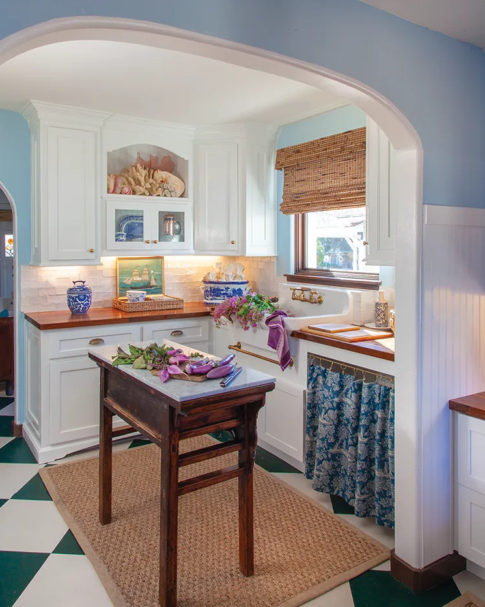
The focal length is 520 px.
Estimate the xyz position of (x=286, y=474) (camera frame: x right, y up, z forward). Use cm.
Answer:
(30, -114, 350)

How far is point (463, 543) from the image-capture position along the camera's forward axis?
2.42 meters

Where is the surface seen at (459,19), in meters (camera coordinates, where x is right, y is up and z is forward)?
(0.94, 1.23, 2.26)

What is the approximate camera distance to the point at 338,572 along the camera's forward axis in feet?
8.09

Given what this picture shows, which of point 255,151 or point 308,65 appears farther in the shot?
point 255,151

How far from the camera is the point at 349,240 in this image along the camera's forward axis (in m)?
3.93

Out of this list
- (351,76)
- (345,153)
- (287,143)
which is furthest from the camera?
(287,143)

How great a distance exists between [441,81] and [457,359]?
1.29 m

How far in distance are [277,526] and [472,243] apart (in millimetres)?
1801

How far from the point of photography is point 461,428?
7.94ft

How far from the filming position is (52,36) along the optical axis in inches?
61.1

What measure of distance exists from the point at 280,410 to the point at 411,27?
2334mm

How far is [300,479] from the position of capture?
135 inches

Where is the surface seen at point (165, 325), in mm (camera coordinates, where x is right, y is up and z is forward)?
(-614, -179, 4175)

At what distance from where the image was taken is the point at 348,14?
82.7 inches

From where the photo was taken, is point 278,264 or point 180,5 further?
point 278,264

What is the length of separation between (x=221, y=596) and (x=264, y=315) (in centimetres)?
179

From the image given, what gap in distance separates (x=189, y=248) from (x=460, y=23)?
2.81 meters

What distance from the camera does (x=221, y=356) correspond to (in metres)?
4.23

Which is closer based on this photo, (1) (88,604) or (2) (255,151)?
(1) (88,604)

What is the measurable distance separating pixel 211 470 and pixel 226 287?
1.63 meters

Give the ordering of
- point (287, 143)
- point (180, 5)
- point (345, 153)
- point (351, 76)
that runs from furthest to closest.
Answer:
1. point (287, 143)
2. point (345, 153)
3. point (351, 76)
4. point (180, 5)

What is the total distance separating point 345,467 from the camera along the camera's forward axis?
300 centimetres
